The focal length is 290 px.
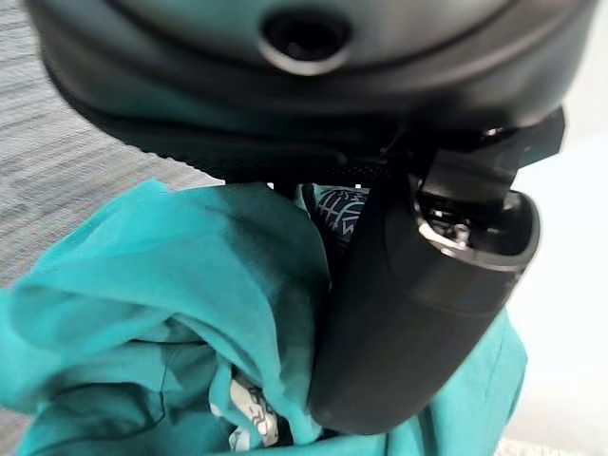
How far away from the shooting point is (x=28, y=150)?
466mm

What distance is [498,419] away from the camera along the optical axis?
115 mm

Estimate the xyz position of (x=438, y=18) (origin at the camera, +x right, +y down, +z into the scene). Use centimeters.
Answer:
(1.8, -3.3, 4.2)

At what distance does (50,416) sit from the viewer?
0.09m

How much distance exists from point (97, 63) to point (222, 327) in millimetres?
55

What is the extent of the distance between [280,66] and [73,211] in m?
0.61

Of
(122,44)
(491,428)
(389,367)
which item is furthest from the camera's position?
(491,428)

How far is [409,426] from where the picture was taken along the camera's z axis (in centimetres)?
9.4

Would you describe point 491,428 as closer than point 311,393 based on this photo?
No

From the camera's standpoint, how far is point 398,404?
0.07 meters

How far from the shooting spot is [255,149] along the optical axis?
0.07 meters

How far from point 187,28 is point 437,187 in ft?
0.18

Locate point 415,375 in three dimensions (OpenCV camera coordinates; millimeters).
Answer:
(24, 33, 70)

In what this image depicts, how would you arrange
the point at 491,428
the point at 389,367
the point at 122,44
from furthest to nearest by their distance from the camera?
the point at 491,428 → the point at 389,367 → the point at 122,44

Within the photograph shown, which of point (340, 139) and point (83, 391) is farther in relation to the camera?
point (83, 391)

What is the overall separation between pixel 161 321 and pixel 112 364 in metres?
0.03

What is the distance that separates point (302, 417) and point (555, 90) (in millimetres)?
92

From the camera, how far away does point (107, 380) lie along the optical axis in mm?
89

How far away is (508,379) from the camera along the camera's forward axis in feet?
0.40

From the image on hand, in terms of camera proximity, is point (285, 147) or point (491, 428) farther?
point (491, 428)

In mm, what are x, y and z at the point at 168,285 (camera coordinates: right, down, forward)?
(-35, 11, 68)

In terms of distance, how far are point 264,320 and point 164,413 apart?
0.180 feet

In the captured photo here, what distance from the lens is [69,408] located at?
3.53 inches
